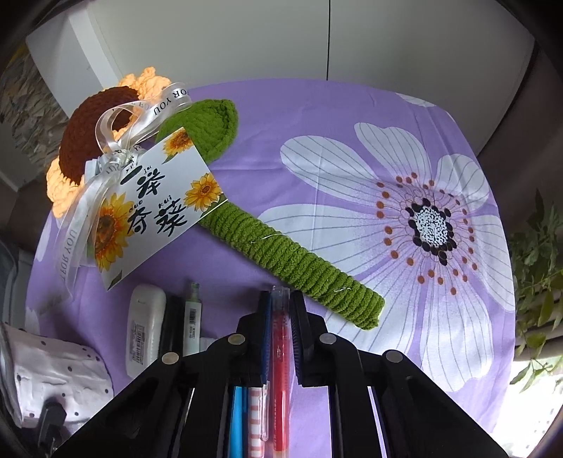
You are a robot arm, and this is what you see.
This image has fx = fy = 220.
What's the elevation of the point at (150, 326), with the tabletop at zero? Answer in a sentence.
Relative to the tabletop, the height of the point at (150, 326) is 0.016 metres.
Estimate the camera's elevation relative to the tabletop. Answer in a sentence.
The lens's height over the tabletop is 0.131 metres.
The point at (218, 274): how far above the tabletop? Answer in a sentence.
Measured up from the tabletop, the point at (218, 274) is at 0.000 metres.
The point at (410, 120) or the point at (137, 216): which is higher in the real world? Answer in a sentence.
The one that's higher is the point at (137, 216).
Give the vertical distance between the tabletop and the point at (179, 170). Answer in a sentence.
Measured up from the tabletop, the point at (179, 170) is at 0.032 metres.
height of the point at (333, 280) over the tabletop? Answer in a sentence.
Measured up from the tabletop, the point at (333, 280) is at 0.020 metres.
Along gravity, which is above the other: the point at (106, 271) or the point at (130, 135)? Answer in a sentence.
The one that's higher is the point at (130, 135).
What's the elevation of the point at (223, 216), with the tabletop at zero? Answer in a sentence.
Relative to the tabletop, the height of the point at (223, 216) is 0.025 metres.
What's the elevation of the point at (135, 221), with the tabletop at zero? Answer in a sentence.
The point at (135, 221) is 0.028 metres above the tabletop.
